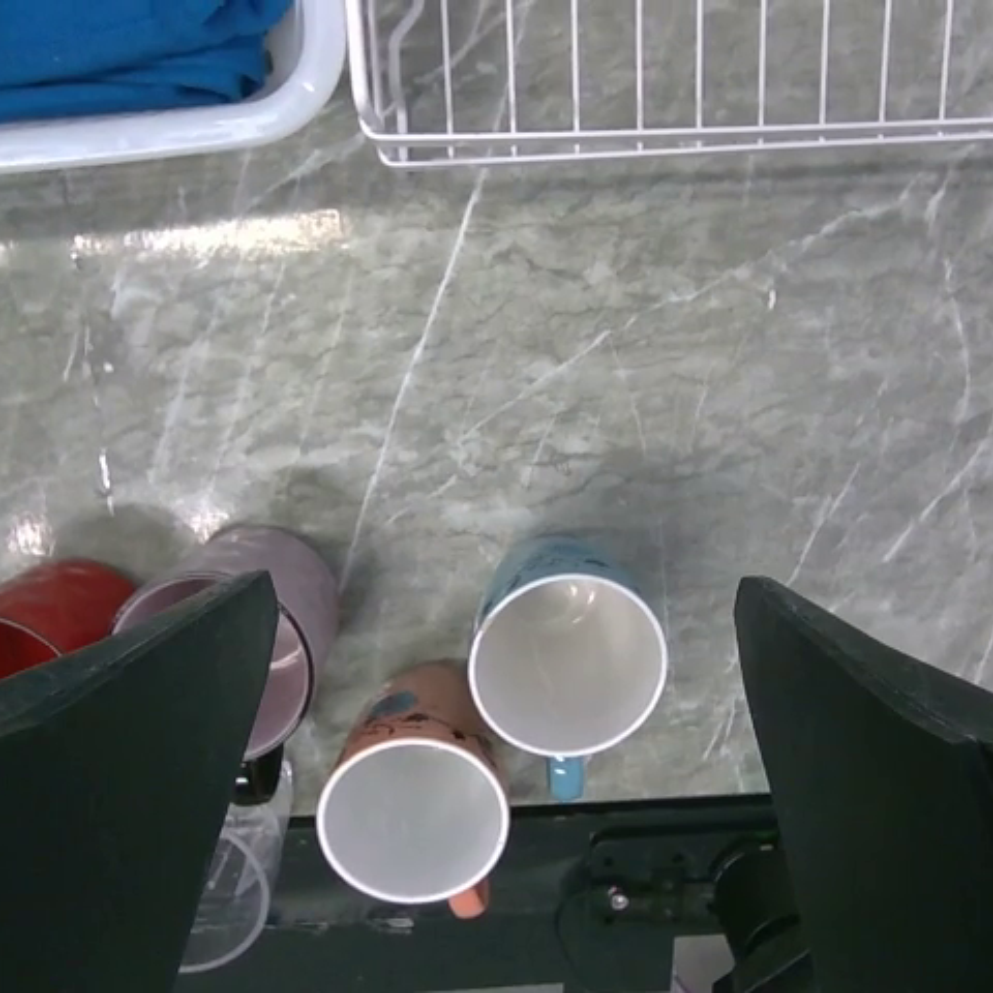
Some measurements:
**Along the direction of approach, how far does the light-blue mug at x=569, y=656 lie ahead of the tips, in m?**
0.119 m

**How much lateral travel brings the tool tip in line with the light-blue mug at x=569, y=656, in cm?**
2.5 cm right

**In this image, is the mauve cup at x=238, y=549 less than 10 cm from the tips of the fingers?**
no

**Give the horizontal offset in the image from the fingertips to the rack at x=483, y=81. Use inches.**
0.7 in left

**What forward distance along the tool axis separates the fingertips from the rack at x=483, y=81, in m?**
0.306 m

